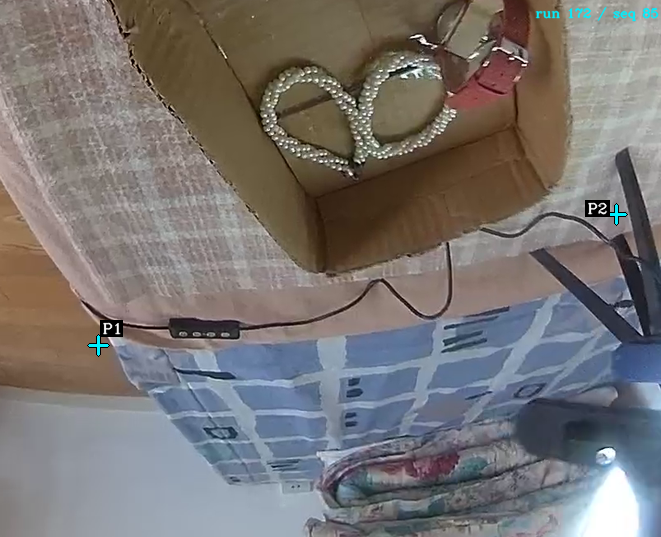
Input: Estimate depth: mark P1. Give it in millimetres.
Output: about 1264 millimeters
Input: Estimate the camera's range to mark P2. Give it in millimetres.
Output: about 446 millimeters
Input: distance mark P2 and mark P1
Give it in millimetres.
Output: about 1239 millimeters
